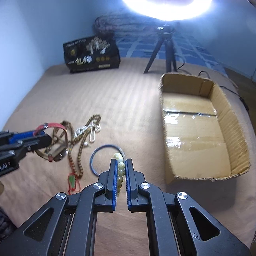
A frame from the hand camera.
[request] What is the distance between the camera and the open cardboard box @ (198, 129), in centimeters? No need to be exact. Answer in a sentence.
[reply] The open cardboard box @ (198, 129) lies at roughly 25 cm from the camera.
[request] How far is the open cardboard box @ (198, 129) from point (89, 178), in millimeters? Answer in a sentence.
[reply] The segment joining the open cardboard box @ (198, 129) and point (89, 178) has a length of 258 mm.
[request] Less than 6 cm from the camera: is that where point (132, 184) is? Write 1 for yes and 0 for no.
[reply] 0
